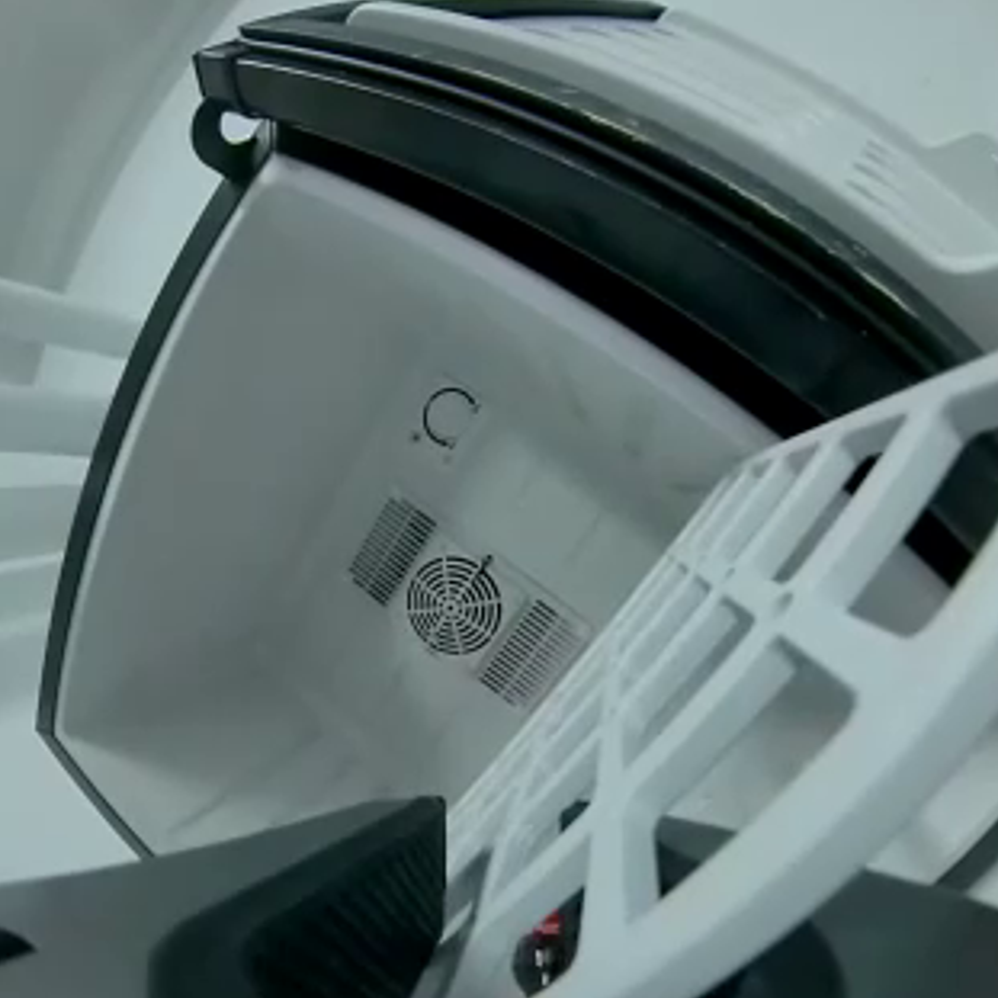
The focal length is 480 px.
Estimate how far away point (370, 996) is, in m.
0.072
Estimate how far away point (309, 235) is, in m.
0.198
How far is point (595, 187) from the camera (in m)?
0.107
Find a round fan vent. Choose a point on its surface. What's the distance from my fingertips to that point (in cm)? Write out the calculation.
Where the fingertips would meet: pixel (478, 798), depth ≈ 10.7 cm
Round fan vent: pixel (454, 601), depth ≈ 39.1 cm
Ahead = object depth − fingertip depth = 39.1 − 10.7 = 28.4 cm
Right of the fingertips ≈ -3.8 cm
Down from the fingertips ≈ -2.8 cm
Distance = √(ahead² + right² + down²) = √(28.4² + (-3.8)² + (-2.8)²) = 28.8 cm
